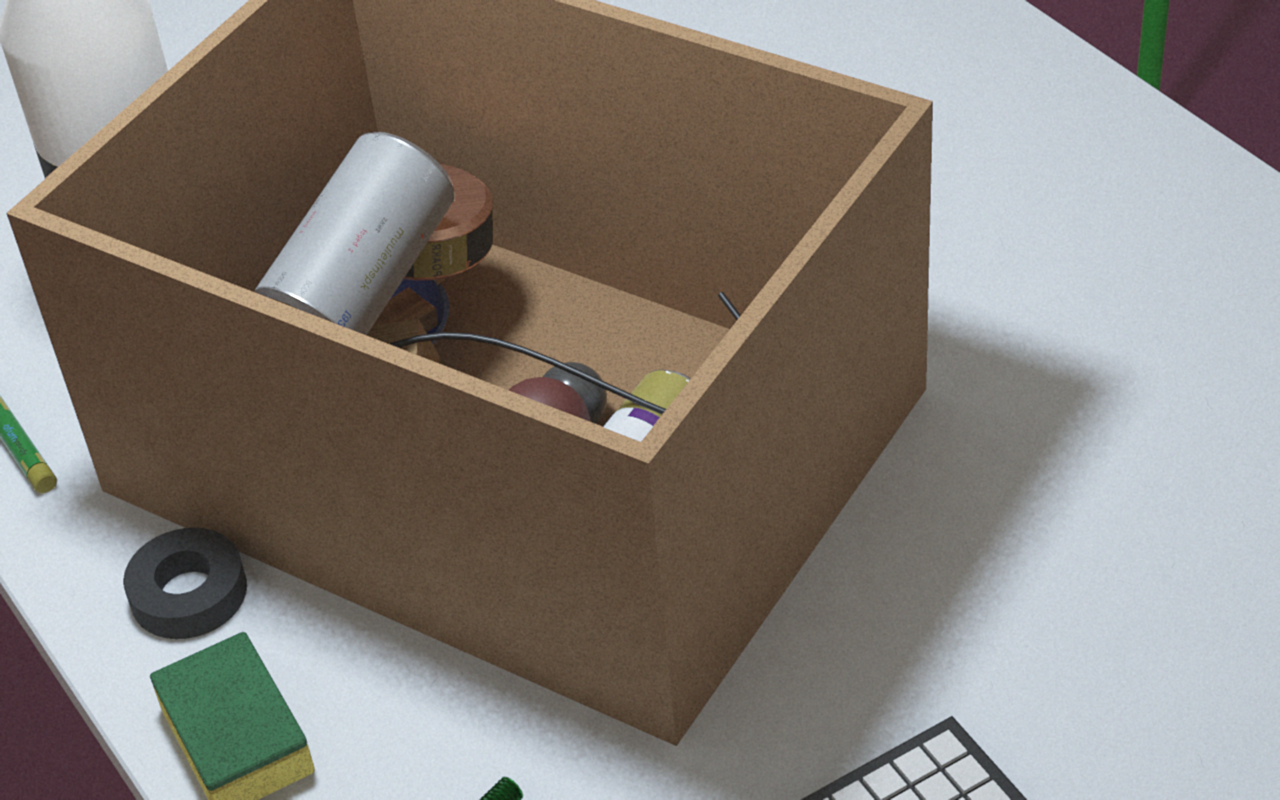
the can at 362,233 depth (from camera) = 1.31 m
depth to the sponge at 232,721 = 1.23 m
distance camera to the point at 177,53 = 1.71 m
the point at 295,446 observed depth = 1.24 m
